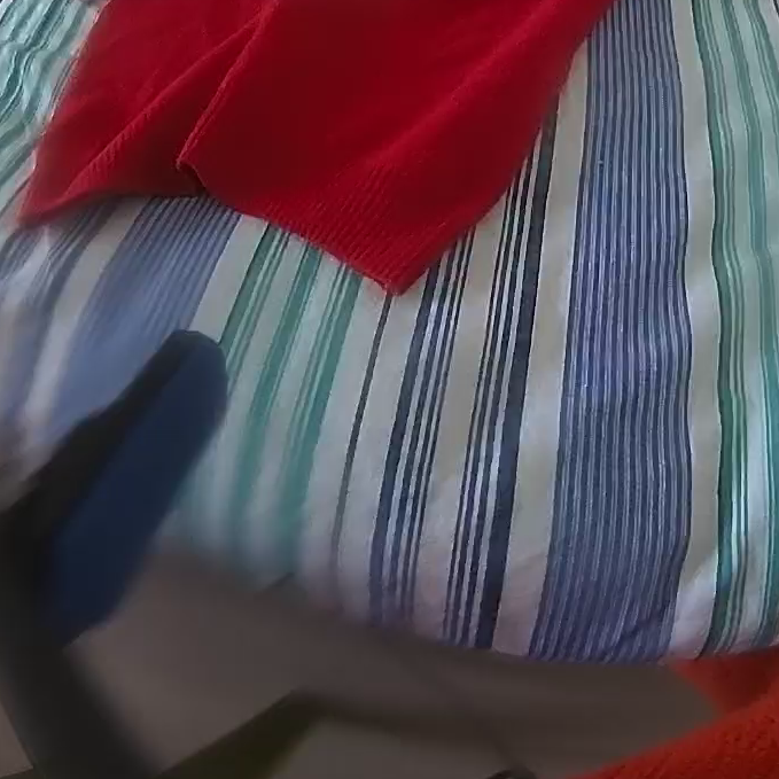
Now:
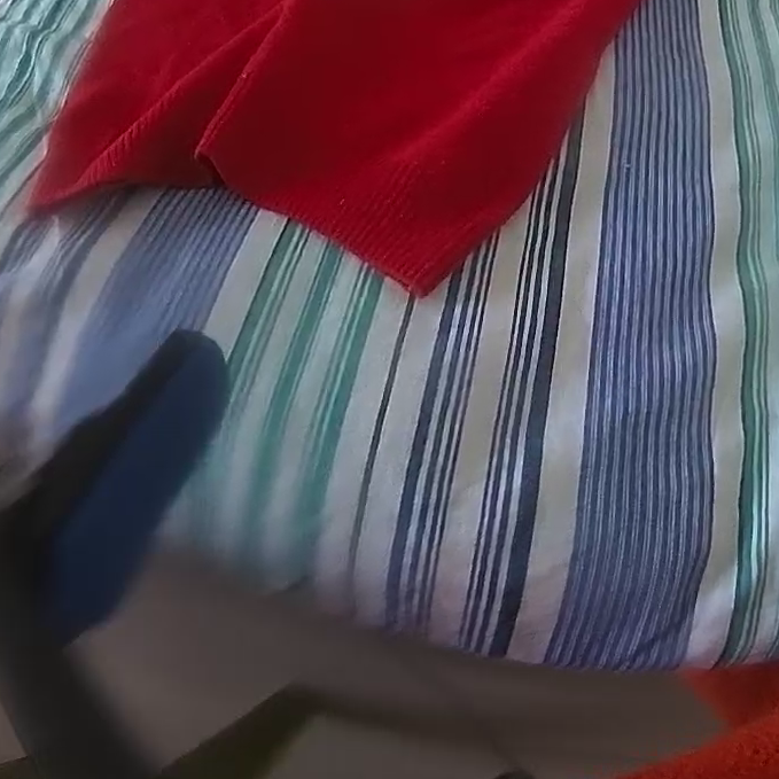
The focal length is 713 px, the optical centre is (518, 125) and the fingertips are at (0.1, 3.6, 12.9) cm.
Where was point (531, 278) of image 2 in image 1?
[506, 274]
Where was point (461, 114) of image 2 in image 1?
[436, 116]
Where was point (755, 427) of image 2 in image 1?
[732, 416]
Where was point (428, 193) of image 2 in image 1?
[403, 195]
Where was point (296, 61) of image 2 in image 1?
[274, 70]
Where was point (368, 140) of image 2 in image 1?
[345, 145]
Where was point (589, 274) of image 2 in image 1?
[563, 269]
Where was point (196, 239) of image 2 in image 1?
[181, 244]
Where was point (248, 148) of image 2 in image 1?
[228, 156]
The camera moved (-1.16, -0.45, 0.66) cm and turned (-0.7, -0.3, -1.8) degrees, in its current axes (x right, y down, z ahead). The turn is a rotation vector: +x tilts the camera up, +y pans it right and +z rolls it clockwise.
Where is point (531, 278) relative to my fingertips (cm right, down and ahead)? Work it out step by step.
In image 1: (506, 274)
Lens distortion: small
Corrected for the turn = (506, 274) rotated by (0.7, 0.3, 1.8) degrees = (505, 265)
Shift in x = 505 - 531 = -26 px
Pixels from centre = 505 - 518 = -13 px
Depth = (focal length * move right - pixels from centre * move ahead) / shift = (713 * (-1.16) - (-13) * 0.66) / (-26) = (-827.08 - (-8.58)) / (-26) = -818.5 / (-26) = 31.5 cm
Right of the camera = (x - centre x) * depth / focal length = (531 - 518) * 31.5 / 713 = 0.6 cm
Down from the camera = (y - centre y) * depth / focal length = (278 - 125) * 31.5 / 713 = 6.8 cm
From the fingertips = (right, down, depth) - fingertips = (0.6, 6.8, 31.5) - (0.1, 3.6, 12.9) = (0.5, 3.2, 18.6) cm
Between the fingers? no
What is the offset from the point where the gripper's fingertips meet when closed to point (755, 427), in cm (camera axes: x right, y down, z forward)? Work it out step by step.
In image 1: (732, 416)
Lens distortion: too large to triangulate
Depth by eye: about 27.1 cm
Right of the camera: about 10.1 cm
Down from the camera: about 12.8 cm
From the fingertips = (right, down, depth) - fingertips = (10.1, 12.8, 27.1) - (0.1, 3.6, 12.9) = (10.0, 9.2, 14.2) cm
Between the fingers? no
